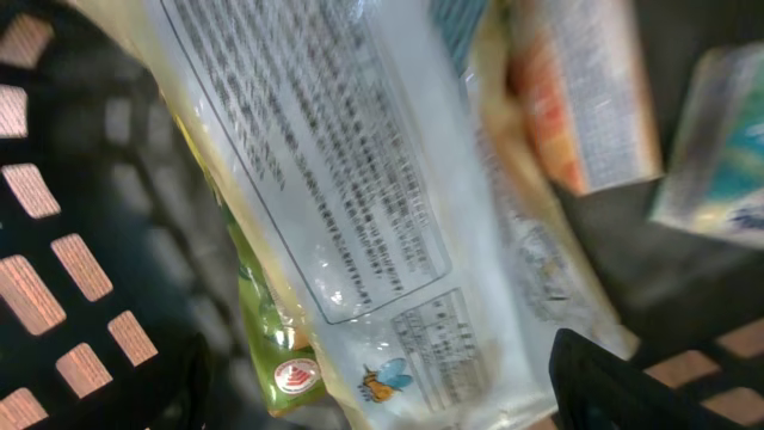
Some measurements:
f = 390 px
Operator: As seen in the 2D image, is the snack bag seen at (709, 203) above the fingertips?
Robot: yes
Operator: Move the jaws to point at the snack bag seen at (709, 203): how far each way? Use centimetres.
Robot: 12.7 centimetres right, 1.1 centimetres up
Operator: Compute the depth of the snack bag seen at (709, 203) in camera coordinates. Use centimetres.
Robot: approx. 14.9 centimetres
